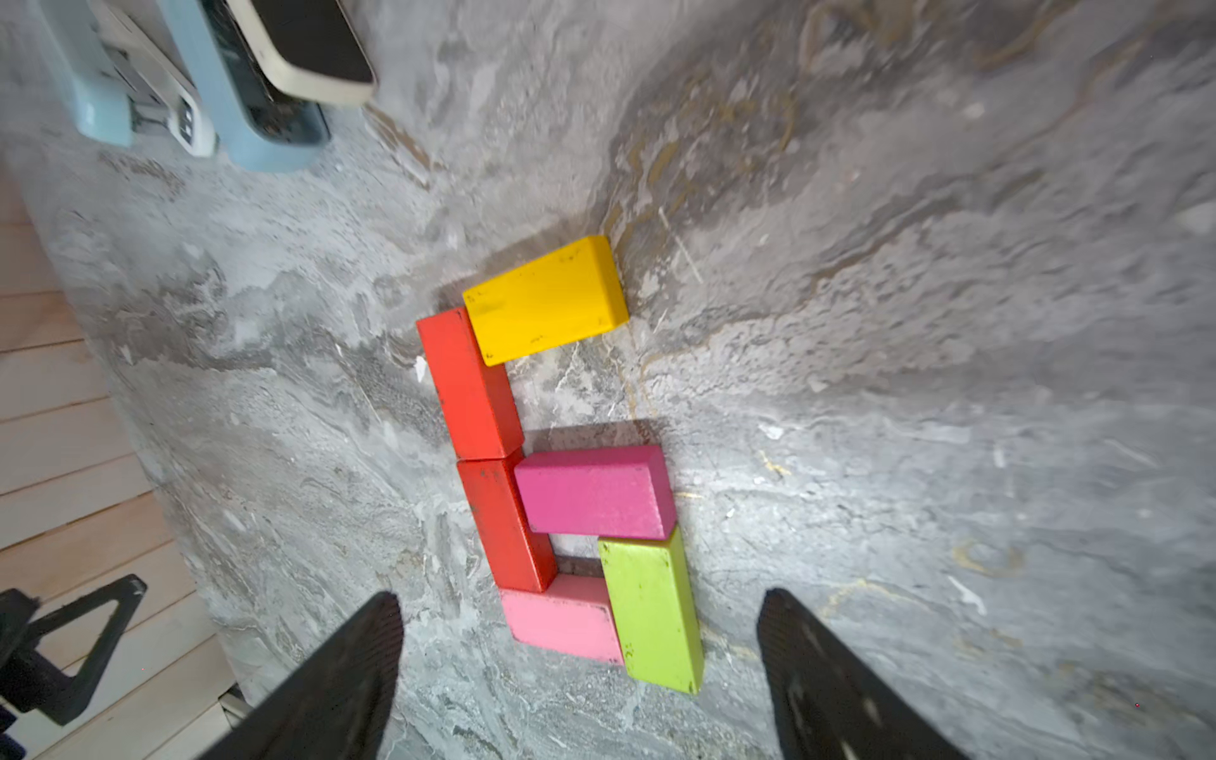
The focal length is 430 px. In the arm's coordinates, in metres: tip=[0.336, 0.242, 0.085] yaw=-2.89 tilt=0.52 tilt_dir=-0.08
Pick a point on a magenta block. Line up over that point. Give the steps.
Magenta block: pixel (597, 492)
Where the gripper would land: (683, 466)
Offset right in the picture ≈ -0.027 m
Offset up in the picture ≈ -0.010 m
Picture right, in the arm's axes = (cos(yaw), sin(yaw)) = (cos(-2.89), sin(-2.89)) = (-0.969, -0.249)
Picture up, in the arm's axes = (-sin(yaw), cos(yaw)) = (0.249, -0.969)
Move = offset right * picture right + offset up * picture up = -0.027 * (-0.969, -0.249) + (-0.010) * (0.249, -0.969) = (0.024, 0.016) m
New position = tip + move = (0.336, 0.242) + (0.024, 0.016) = (0.360, 0.258) m
Distance to move = sqrt(0.024^2 + 0.016^2) = 0.029 m
Lined up to begin with (within 0.02 m)? 0.029 >= 0.02, so no
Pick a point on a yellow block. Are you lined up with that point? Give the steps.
Yellow block: pixel (555, 302)
Where the gripper would land: (683, 466)
Offset right in the picture ≈ -0.044 m
Offset up in the picture ≈ 0.056 m
Picture right, in the arm's axes = (cos(yaw), sin(yaw)) = (cos(-2.89), sin(-2.89)) = (-0.969, -0.249)
Picture up, in the arm's axes = (-sin(yaw), cos(yaw)) = (0.249, -0.969)
Move = offset right * picture right + offset up * picture up = -0.044 * (-0.969, -0.249) + 0.056 * (0.249, -0.969) = (0.057, -0.043) m
New position = tip + move = (0.336, 0.242) + (0.057, -0.043) = (0.393, 0.199) m
Distance to move = sqrt(0.057^2 + (-0.043)^2) = 0.071 m
Lined up (within 0.02 m)? 0.071 >= 0.02, so no
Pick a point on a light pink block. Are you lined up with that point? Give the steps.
Light pink block: pixel (563, 619)
Where the gripper would land: (683, 466)
Offset right in the picture ≈ -0.043 m
Offset up in the picture ≈ -0.075 m
Picture right, in the arm's axes = (cos(yaw), sin(yaw)) = (cos(-2.89), sin(-2.89)) = (-0.969, -0.249)
Picture up, in the arm's axes = (-sin(yaw), cos(yaw)) = (0.249, -0.969)
Move = offset right * picture right + offset up * picture up = -0.043 * (-0.969, -0.249) + (-0.075) * (0.249, -0.969) = (0.023, 0.083) m
New position = tip + move = (0.336, 0.242) + (0.023, 0.083) = (0.359, 0.325) m
Distance to move = sqrt(0.023^2 + 0.083^2) = 0.086 m
Lined up (within 0.02 m)? 0.086 >= 0.02, so no
